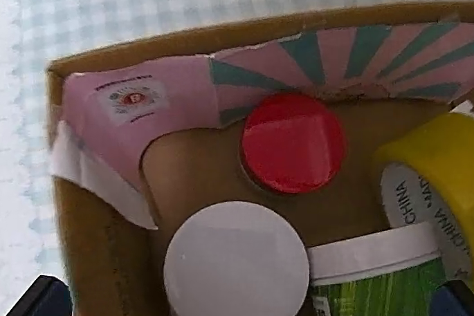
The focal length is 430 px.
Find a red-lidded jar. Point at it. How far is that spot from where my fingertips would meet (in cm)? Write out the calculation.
Where the fingertips would meet: at (252, 274), depth ≈ 13.1 cm
Red-lidded jar: at (292, 144), depth ≈ 20.3 cm
Ahead = object depth − fingertip depth = 20.3 − 13.1 = 7.2 cm
Right of the fingertips ≈ 1.9 cm
Down from the fingertips ≈ -4.3 cm
Straight-line distance = √(ahead² + right² + down²) = √(7.2² + 1.9² + (-4.3)²) = 8.6 cm
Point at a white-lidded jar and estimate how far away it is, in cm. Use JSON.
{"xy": [237, 272], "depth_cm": 18.8}
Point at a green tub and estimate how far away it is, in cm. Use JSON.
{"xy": [374, 299], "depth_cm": 17.2}
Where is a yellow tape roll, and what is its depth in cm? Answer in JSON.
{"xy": [467, 188], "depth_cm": 16.2}
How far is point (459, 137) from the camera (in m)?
0.179
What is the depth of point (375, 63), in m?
0.192
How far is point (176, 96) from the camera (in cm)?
18.6
